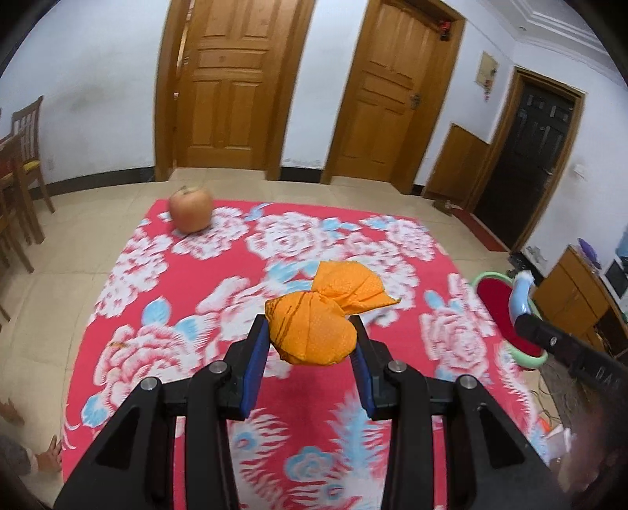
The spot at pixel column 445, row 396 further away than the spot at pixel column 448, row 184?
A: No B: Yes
A
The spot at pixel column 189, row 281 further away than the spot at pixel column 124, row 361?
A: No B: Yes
B
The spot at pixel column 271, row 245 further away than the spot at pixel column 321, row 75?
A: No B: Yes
A
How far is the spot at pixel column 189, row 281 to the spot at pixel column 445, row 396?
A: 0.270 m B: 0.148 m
A
